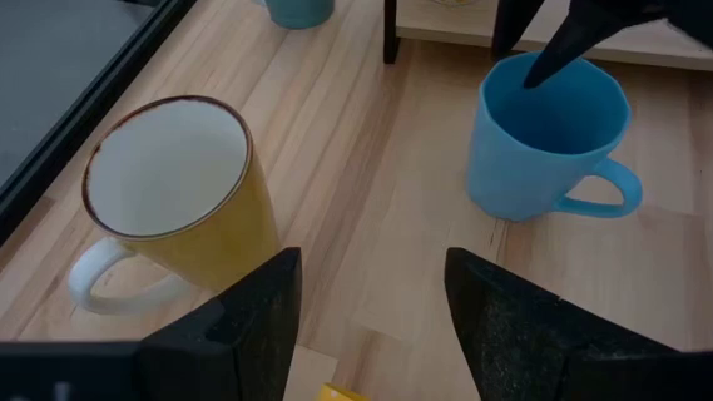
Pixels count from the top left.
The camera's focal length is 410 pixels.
Q: Teleop here, how wide is the yellow mug seen at (x=174, y=193) so I can set the jaws?
A: 0.090 metres
Q: How far do you reckon the handle seen at (x=108, y=252) is from the blue mug seen at (x=550, y=128)?
A: 0.297 metres
Q: Work out how far the yellow mug seen at (x=174, y=193) is from the camera's viewpoint.
A: 0.212 metres
